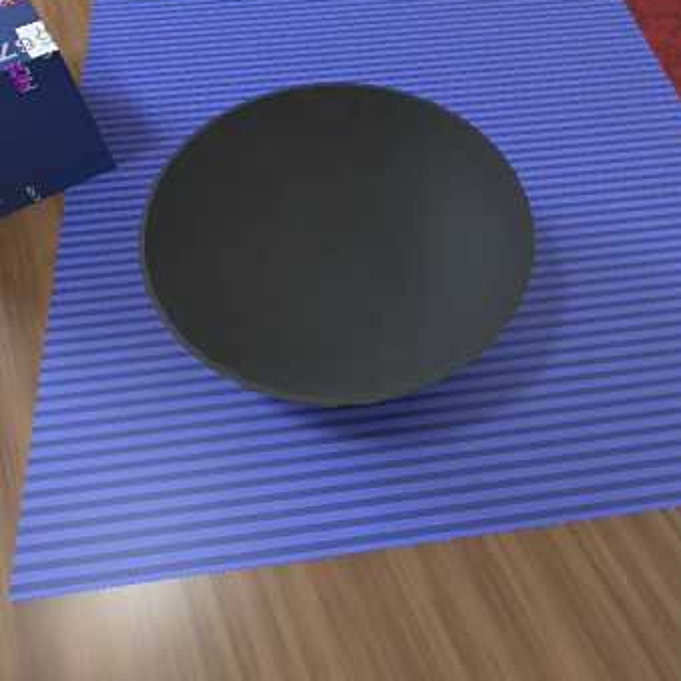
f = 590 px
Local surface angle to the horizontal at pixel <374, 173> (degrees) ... 39 deg
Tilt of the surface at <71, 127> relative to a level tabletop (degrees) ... 90 deg
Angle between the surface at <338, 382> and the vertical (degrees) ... 45 deg
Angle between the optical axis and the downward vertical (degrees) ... 25 deg
